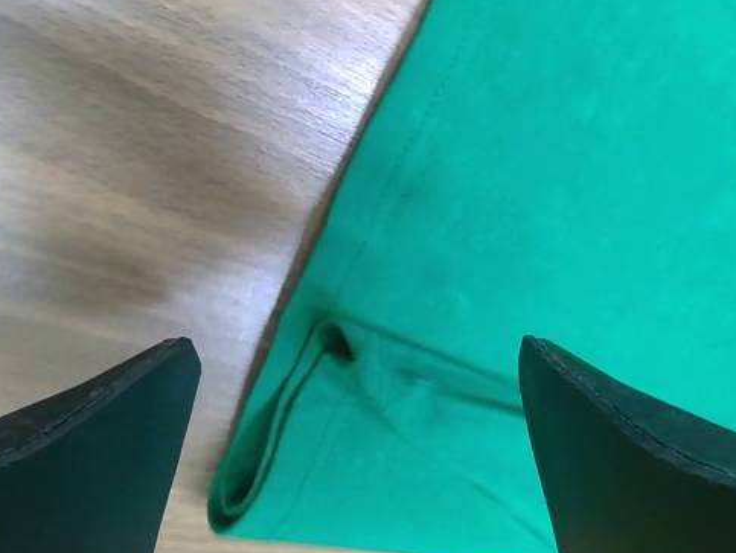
From where the picture was taken, the point at (x=454, y=38) is about 17.0cm away.
The point at (x=368, y=270) sits 18.6cm from the camera.
Behind the point at (x=127, y=262), at a greater camera distance, sits the point at (x=244, y=480), by 3.2cm.
Measured from the camera, the point at (x=590, y=306) is 22.7cm away.
Comparing the point at (x=381, y=78) and the point at (x=651, y=355), the smaller distance from the camera belongs to the point at (x=381, y=78).
The direct distance between the point at (x=127, y=262) and the point at (x=651, y=355) works out to 21.0cm.
A straight line from the point at (x=454, y=38) to the point at (x=368, y=270) would be 7.2cm long.
